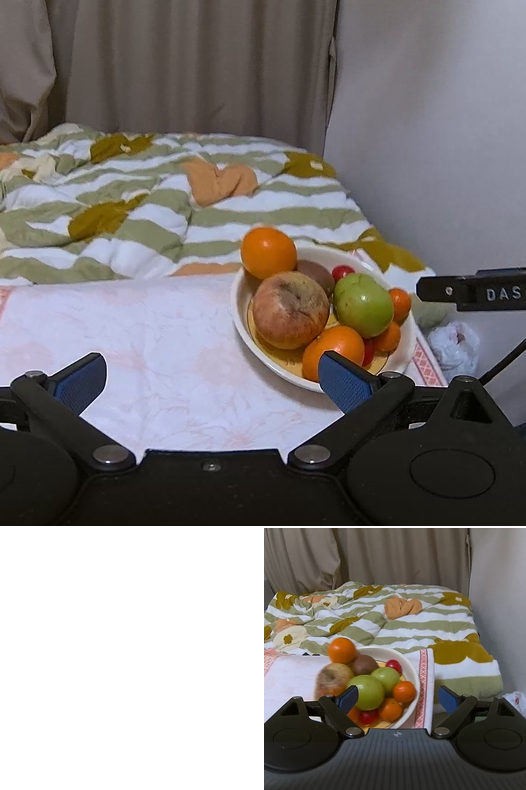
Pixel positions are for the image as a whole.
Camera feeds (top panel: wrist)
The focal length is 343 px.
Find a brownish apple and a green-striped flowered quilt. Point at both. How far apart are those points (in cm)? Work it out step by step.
Brownish apple: at (290, 310), depth: about 28.3 cm
Green-striped flowered quilt: at (122, 207), depth: about 80.9 cm
Difference in the image plane: about 35.1 cm
Depth difference = 80.9 - 28.3 = 52.6 cm
Total distance = sqrt(difference in the image plane^2 + depth difference^2) = sqrt(35.1^2 + 52.6^2) = 63.2 cm
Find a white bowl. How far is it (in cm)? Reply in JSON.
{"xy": [407, 354], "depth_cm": 29.1}
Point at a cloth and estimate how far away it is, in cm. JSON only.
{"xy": [131, 326], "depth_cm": 34.0}
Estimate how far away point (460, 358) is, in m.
0.64
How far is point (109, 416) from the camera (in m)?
0.27
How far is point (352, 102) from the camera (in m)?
1.06
